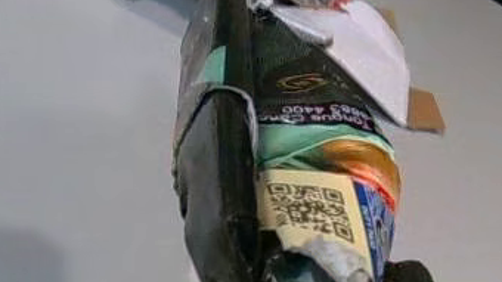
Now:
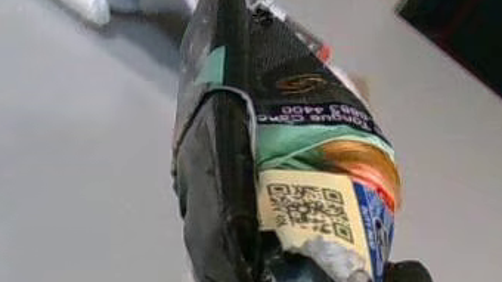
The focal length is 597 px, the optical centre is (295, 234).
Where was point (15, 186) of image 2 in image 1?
[79, 148]
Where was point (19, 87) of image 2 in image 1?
[62, 56]
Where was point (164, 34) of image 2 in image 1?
out of view
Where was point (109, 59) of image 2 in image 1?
[140, 20]
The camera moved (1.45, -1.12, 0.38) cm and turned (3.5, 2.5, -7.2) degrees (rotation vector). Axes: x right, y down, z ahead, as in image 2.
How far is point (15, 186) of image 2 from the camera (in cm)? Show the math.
In image 1: (79, 148)
Lens distortion: small
Without the rotation = (79, 148) rotated by (-3.5, -2.5, 7.2) degrees = (61, 156)
Shift in x = 61 − 15 = 46 px
Pixels from centre = 61 − 295 = -234 px
Depth = (focal length × move right − pixels from centre × move ahead) / shift = (597 × 1.45 − (-234) × 0.38) / 46 = (865.65 − (-88.92)) / 46 = 954.57 / 46 = 20.8 cm
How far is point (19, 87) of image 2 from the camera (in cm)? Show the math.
In image 1: (62, 56)
Lens distortion: small
Without the rotation = (62, 56) rotated by (-3.5, -2.5, 7.2) degrees = (58, 63)
Shift in x = 58 − 19 = 39 px
Pixels from centre = 58 − 295 = -237 px
Depth = (focal length × move right − pixels from centre × move ahead) / shift = (597 × 1.45 − (-237) × 0.38) / 39 = (865.65 − (-90.06)) / 39 = 955.71 / 39 = 24.5 cm
